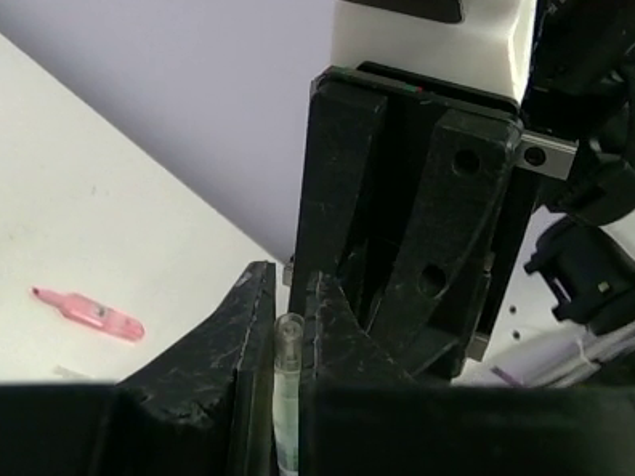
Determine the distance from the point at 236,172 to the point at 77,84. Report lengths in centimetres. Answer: 26.3 centimetres or so.
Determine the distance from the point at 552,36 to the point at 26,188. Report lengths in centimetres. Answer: 63.3 centimetres or so.
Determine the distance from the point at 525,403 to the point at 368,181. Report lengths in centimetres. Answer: 15.1 centimetres or so.
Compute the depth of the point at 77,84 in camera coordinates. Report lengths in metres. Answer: The depth is 0.895 metres.
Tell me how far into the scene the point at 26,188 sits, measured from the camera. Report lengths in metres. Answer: Depth: 0.705 metres.
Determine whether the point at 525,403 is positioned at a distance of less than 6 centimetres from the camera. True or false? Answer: true
